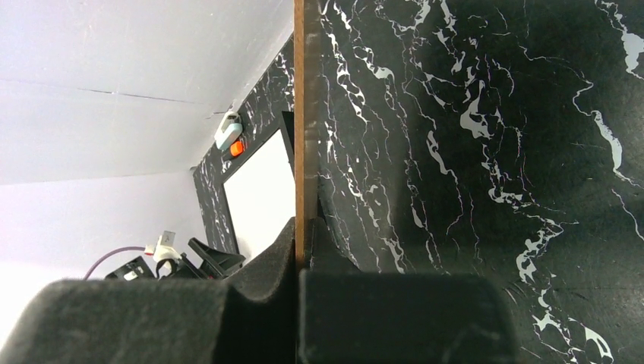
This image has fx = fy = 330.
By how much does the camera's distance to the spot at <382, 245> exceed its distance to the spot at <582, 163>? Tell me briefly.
Depth-wise, the spot at <382, 245> exceeds the spot at <582, 163> by 18.0 cm.
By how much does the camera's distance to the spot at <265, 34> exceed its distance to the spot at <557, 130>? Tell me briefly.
Depth-wise, the spot at <265, 34> exceeds the spot at <557, 130> by 29.9 cm.
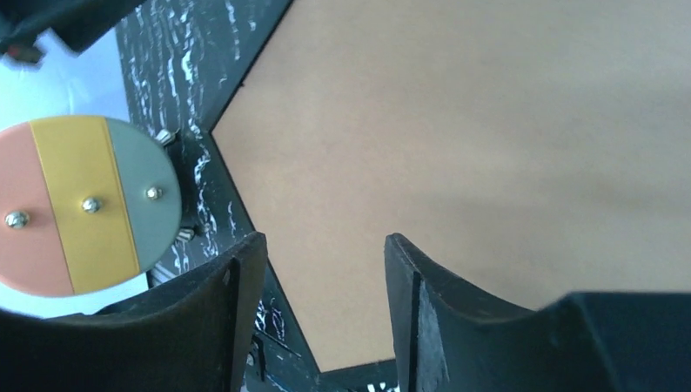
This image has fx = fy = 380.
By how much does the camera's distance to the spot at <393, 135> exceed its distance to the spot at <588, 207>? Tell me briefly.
Depth-wise, the spot at <393, 135> exceeds the spot at <588, 207> by 7.5 cm.
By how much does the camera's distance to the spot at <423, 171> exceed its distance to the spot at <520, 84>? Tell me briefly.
Depth-wise, the spot at <423, 171> exceeds the spot at <520, 84> by 5.5 cm.
